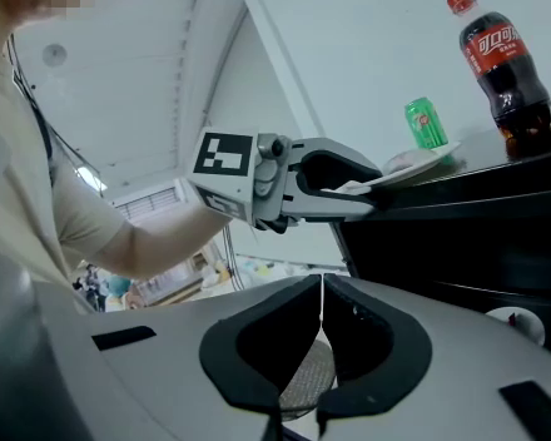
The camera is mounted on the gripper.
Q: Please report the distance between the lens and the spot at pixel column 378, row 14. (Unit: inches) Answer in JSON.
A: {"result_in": 11.2}
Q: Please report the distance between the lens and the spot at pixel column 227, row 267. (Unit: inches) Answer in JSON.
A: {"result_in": 96.5}
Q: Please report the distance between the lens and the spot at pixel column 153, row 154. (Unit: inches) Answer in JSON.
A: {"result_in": 122.6}
